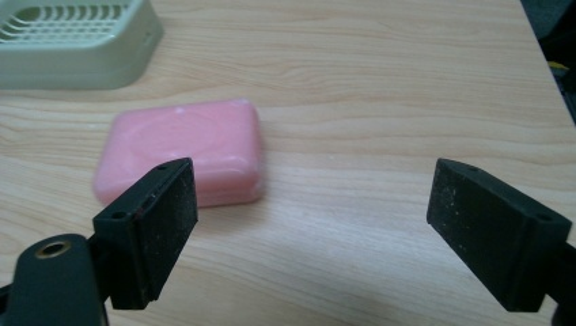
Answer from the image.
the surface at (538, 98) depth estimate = 18.8 centimetres
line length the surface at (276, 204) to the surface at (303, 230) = 2.0 centimetres
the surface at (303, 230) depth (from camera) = 14.2 centimetres
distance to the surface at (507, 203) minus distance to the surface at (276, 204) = -8.4 centimetres
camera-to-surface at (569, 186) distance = 15.1 centimetres
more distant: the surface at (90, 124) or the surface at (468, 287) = The surface at (90, 124)
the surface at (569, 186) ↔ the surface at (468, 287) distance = 8.4 centimetres
